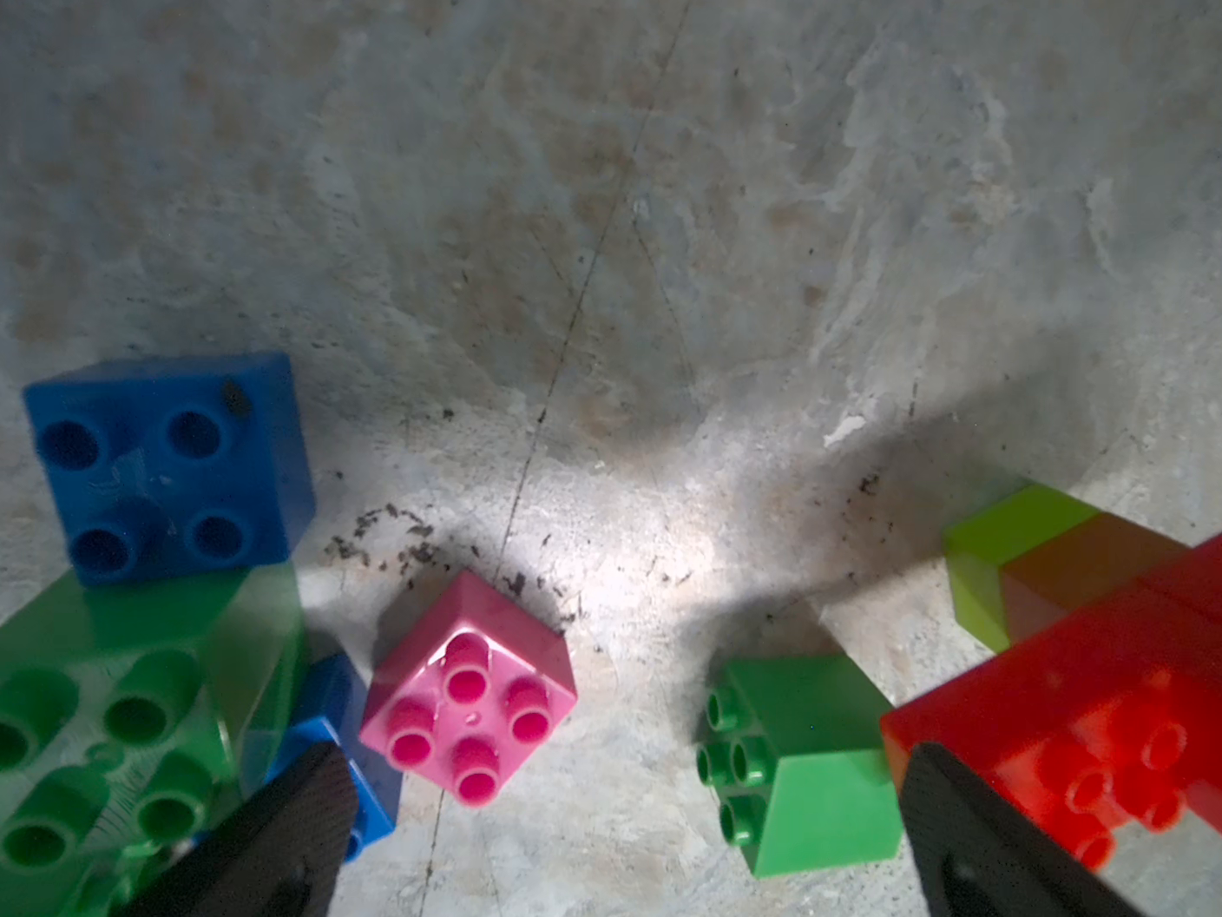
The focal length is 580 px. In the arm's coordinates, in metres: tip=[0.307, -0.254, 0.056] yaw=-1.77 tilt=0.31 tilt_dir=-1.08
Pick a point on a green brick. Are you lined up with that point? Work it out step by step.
Green brick: pixel (799, 764)
Where the gripper would land: (577, 590)
Gap right in the image: about 0.044 m
Gap up in the image: about -0.029 m
Image right, in the arm's axes = (cos(yaw), sin(yaw)) = (cos(-1.77), sin(-1.77)) = (-0.198, -0.980)
Image up, in the arm's axes = (-sin(yaw), cos(yaw)) = (0.980, -0.198)
Move = gap right * image right + gap up * image up = 0.044 * (-0.198, -0.980) + (-0.029) * (0.980, -0.198) = (-0.037, -0.037) m
Target = tip + move = (0.307, -0.254) + (-0.037, -0.037) = (0.270, -0.291) m
Distance to move = sqrt((-0.037)^2 + (-0.037)^2) = 0.052 m
Lined up (within 0.02 m)? 0.052 >= 0.02, so no
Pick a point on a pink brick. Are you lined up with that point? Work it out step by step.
Pink brick: pixel (469, 696)
Where the gripper would land: (577, 590)
Gap right in the image: about -0.026 m
Gap up in the image: about -0.006 m
Image right, in the arm's axes = (cos(yaw), sin(yaw)) = (cos(-1.77), sin(-1.77)) = (-0.198, -0.980)
Image up, in the arm's axes = (-sin(yaw), cos(yaw)) = (0.980, -0.198)
Move = gap right * image right + gap up * image up = -0.026 * (-0.198, -0.980) + (-0.006) * (0.980, -0.198) = (-0.001, 0.027) m
Target = tip + move = (0.307, -0.254) + (-0.001, 0.027) = (0.306, -0.227) m
Distance to move = sqrt((-0.001)^2 + 0.027^2) = 0.027 m
Lined up (within 0.02 m)? 0.027 >= 0.02, so no
